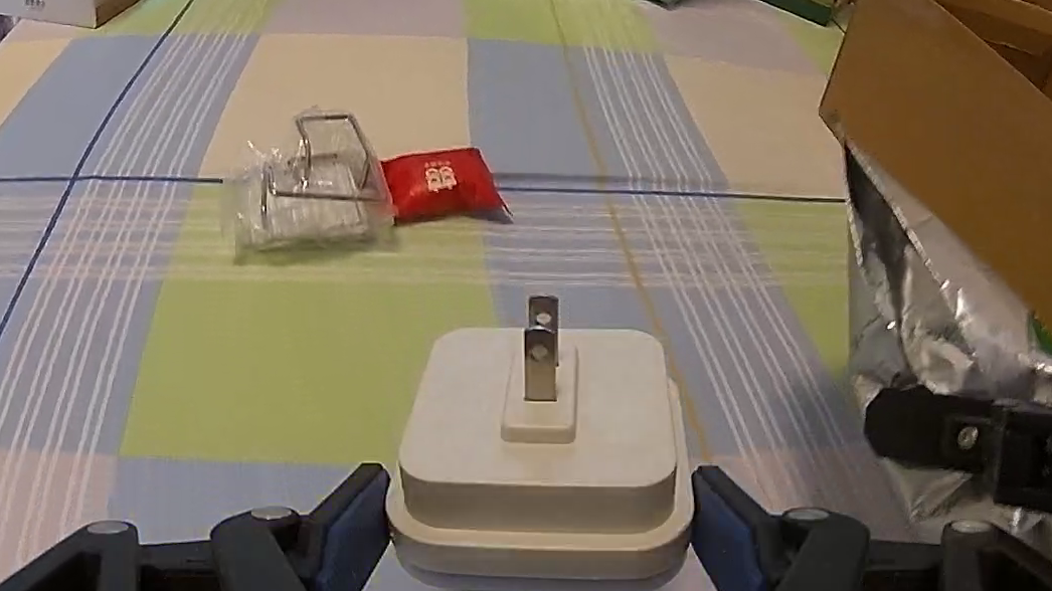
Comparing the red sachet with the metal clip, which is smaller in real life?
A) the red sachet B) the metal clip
A
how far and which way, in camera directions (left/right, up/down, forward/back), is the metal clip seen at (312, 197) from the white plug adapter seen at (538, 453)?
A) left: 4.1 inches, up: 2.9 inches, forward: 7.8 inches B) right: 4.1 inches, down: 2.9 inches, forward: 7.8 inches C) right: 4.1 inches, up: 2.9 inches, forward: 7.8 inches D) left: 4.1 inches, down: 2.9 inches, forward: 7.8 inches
A
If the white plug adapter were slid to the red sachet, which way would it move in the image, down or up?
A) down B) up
B
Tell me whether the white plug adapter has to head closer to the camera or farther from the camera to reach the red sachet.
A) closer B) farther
B
